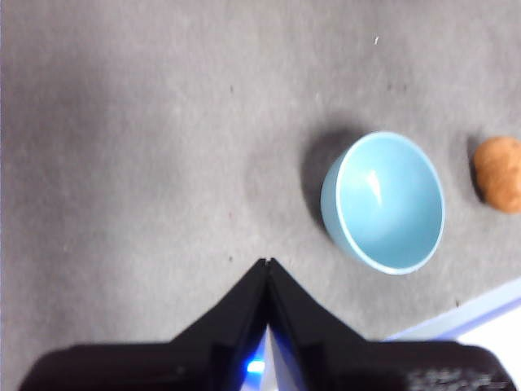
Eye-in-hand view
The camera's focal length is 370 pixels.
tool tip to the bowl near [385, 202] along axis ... 24.3 centimeters
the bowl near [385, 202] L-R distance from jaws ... 11.9 centimeters right
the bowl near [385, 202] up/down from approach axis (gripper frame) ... 6.6 centimeters down
